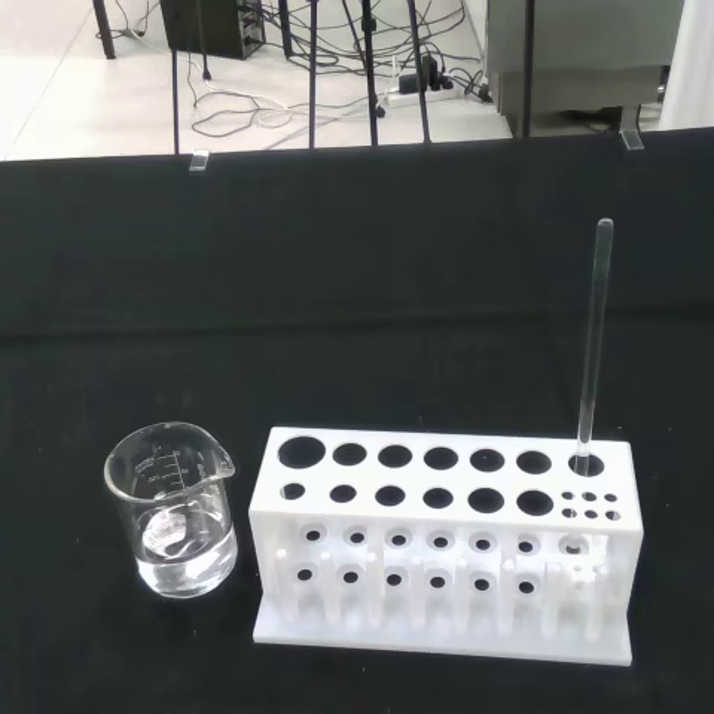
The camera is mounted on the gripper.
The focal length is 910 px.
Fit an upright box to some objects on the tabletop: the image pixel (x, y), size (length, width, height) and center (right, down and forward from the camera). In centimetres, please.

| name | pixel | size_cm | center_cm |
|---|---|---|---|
| clear glass beaker | [165, 479] | [6.9, 6.4, 9.6] | [-11.4, 10.2, 59.3] |

